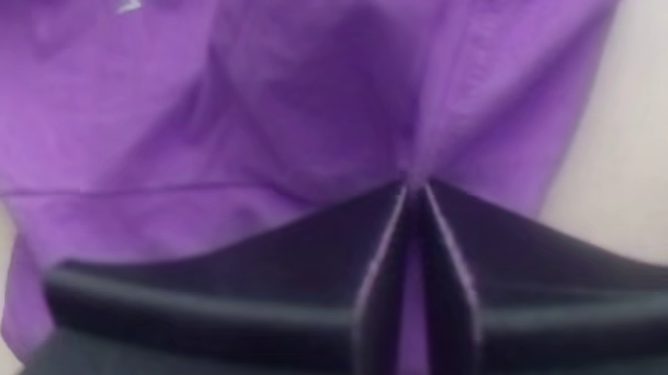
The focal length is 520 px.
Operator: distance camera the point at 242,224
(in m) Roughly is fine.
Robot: 0.13 m
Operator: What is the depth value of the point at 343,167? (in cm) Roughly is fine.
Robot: 12 cm
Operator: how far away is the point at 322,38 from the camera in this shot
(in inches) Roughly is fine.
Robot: 4 in
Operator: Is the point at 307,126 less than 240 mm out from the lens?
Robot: yes
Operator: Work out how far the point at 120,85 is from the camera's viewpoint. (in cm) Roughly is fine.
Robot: 15 cm
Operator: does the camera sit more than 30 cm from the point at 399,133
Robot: no
